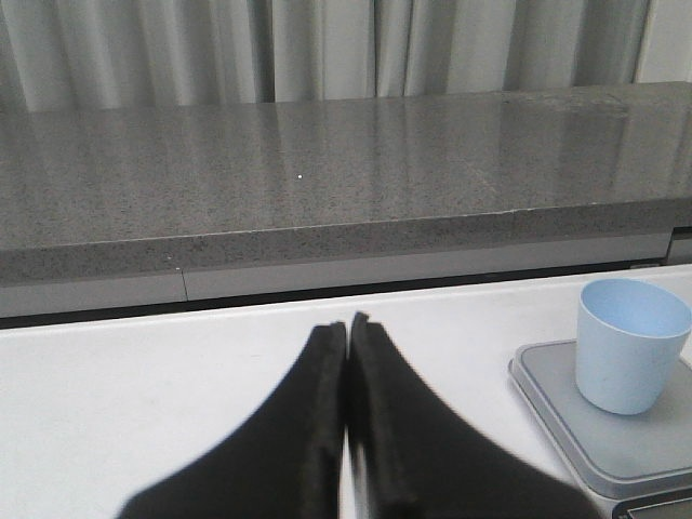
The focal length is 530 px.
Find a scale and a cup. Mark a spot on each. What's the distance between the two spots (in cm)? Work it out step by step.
Scale: at (630, 462), depth ~ 36.4 cm
Cup: at (619, 308), depth ~ 41.2 cm
Offset across the image ~ 9.9 cm
Depth offset = 41.2 - 36.4 = 4.8 cm
Distance = sqrt(offset across the image**2 + depth offset**2) = sqrt(9.9**2 + 4.8**2) = 11.0 cm
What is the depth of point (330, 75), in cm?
109.4
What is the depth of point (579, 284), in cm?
63.2
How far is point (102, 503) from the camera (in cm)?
38.2
